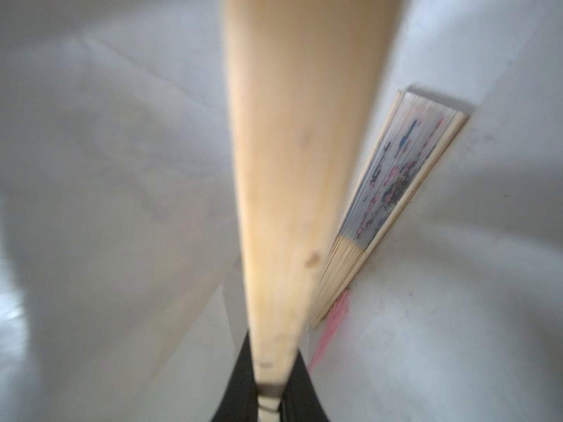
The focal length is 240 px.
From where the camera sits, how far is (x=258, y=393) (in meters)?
0.07

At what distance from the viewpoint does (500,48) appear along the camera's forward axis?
0.17 metres

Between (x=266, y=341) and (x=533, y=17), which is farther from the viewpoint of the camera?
(x=533, y=17)

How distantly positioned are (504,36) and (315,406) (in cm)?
24.9

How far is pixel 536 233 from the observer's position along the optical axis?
0.429 feet

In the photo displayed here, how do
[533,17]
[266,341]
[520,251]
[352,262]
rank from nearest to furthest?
1. [266,341]
2. [520,251]
3. [533,17]
4. [352,262]

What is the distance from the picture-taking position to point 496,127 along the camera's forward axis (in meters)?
0.16

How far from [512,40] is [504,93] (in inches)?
1.50

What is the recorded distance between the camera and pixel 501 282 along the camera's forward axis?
13.7 centimetres

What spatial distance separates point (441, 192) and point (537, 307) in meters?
0.08

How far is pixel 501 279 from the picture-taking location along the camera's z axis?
0.14 meters

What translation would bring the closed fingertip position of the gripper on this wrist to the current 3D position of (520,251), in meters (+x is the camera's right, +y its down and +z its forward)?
(0.133, -0.029, 0.038)

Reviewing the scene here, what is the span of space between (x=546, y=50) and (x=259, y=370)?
23.0 centimetres

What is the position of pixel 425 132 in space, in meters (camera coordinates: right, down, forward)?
(0.123, -0.063, 0.205)

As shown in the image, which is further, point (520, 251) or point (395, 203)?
point (395, 203)

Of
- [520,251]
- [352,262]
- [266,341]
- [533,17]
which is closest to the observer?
[266,341]

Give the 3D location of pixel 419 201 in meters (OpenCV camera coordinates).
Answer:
(0.113, -0.007, 0.198)

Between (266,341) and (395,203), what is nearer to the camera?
(266,341)

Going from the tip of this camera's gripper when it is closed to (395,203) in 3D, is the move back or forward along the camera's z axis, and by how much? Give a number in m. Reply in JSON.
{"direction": "forward", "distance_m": 0.122}

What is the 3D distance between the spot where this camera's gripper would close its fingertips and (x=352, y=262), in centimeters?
17.5

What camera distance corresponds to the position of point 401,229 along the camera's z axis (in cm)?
20.6

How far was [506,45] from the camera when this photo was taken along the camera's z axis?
17.1cm

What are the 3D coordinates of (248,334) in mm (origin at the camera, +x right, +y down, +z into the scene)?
(-12, 42, 87)

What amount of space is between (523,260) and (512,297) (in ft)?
0.06

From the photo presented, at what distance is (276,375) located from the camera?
0.213 ft

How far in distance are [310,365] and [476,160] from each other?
0.23 m
